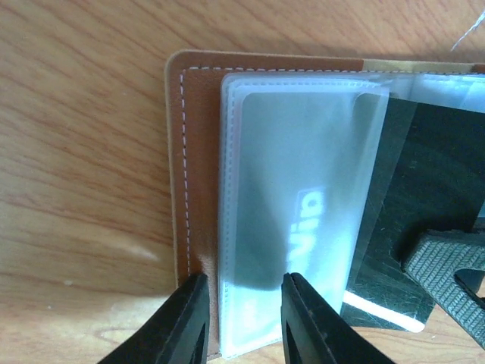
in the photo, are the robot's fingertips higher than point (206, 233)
No.
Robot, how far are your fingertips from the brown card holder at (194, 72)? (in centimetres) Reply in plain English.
The brown card holder sits 6.7 cm from the gripper's fingertips.
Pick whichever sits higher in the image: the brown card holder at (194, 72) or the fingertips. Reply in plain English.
The brown card holder at (194, 72) is higher in the image.
